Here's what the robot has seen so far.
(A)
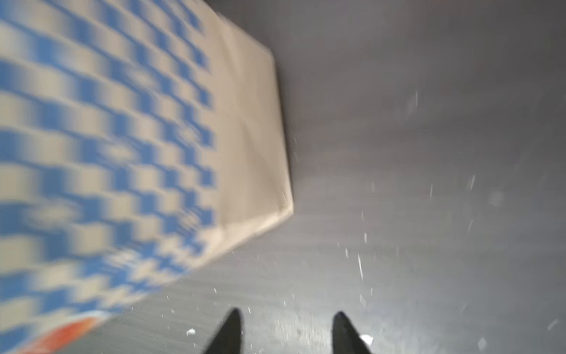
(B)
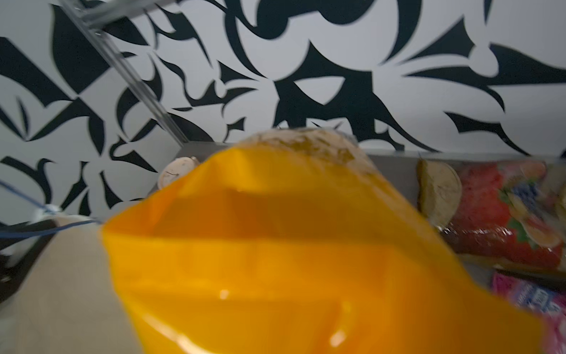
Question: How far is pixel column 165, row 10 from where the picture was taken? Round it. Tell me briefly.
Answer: It's roughly 57 cm from the lens.

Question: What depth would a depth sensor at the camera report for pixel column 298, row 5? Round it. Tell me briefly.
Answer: It's roughly 45 cm from the lens.

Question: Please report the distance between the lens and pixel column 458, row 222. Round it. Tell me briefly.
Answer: Somewhere near 35 cm.

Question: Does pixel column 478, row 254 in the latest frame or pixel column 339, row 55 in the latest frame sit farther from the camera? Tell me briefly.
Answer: It would be pixel column 339, row 55 in the latest frame.

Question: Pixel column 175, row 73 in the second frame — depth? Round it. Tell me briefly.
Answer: Roughly 71 cm from the viewpoint.

